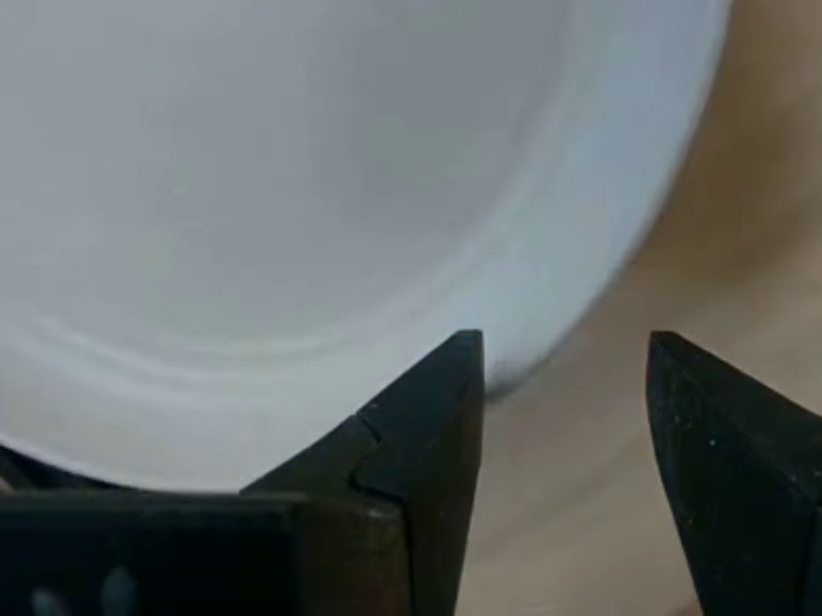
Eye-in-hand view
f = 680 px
**Question:** What is the lateral distance, with direction, from the gripper tips to the cream plate @ x=256, y=112?
**Answer:** left 6.1 cm

**Question:** How far vertically does the cream plate @ x=256, y=112 sit from the gripper's forward line, in the gripper's own frame?
**Answer:** up 3.4 cm

**Question:** Determine the axial distance between the fingertips and the cream plate @ x=256, y=112.
**Answer:** about 3.9 cm

